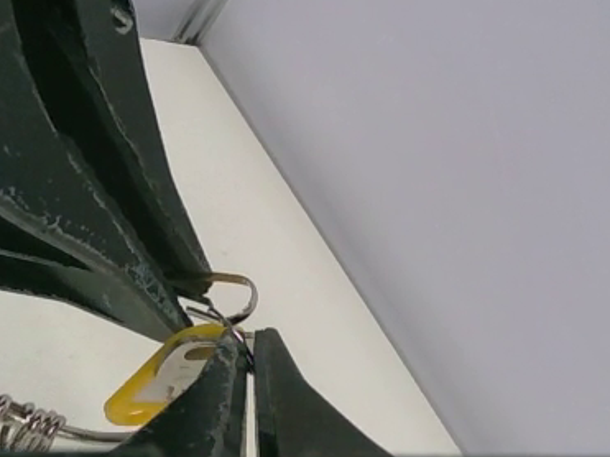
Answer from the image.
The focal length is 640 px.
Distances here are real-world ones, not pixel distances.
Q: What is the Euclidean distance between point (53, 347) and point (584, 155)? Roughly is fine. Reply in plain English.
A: Going straight from point (53, 347) to point (584, 155) covers 53 centimetres.
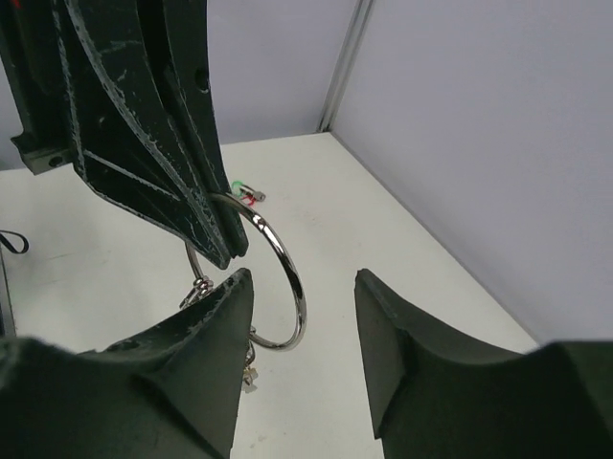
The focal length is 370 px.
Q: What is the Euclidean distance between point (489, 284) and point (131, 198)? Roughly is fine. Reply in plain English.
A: Going straight from point (489, 284) to point (131, 198) covers 71 centimetres.
